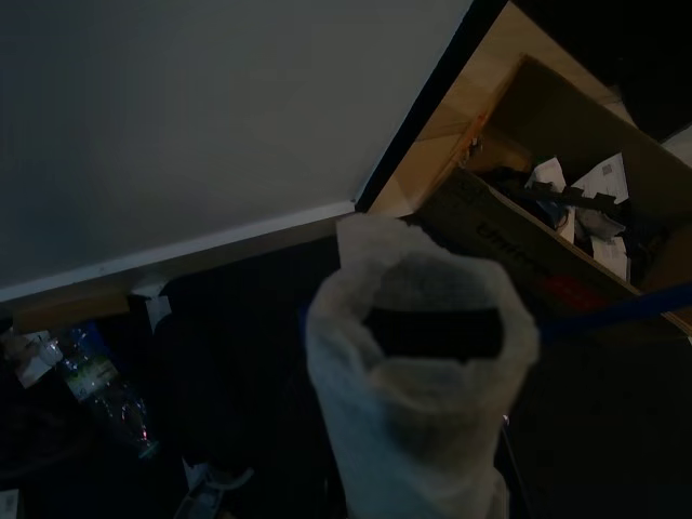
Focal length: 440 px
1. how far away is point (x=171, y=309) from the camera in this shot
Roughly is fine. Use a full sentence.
The distance between the camera and point (x=171, y=309) comes out to 60cm.
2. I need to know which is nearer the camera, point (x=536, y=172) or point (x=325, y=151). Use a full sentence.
Comparing point (x=536, y=172) with point (x=325, y=151), the nearer to the camera is point (x=325, y=151).
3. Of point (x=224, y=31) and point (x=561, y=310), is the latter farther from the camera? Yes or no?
Yes.
